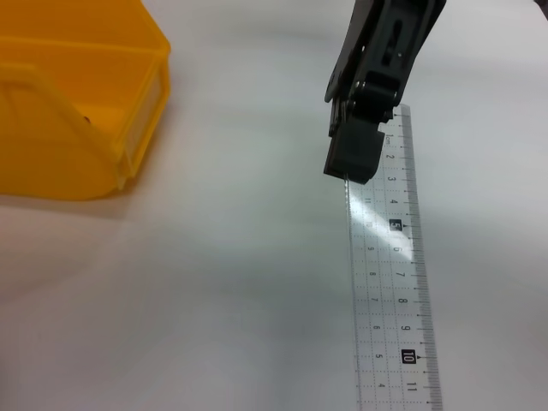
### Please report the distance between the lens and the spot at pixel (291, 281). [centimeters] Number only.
33.8

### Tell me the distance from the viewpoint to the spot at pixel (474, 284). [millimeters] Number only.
341

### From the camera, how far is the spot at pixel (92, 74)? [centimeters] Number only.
42.8

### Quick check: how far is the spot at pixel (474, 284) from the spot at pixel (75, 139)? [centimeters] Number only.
26.9

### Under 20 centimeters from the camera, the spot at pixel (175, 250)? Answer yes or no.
no

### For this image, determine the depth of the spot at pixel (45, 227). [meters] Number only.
0.362

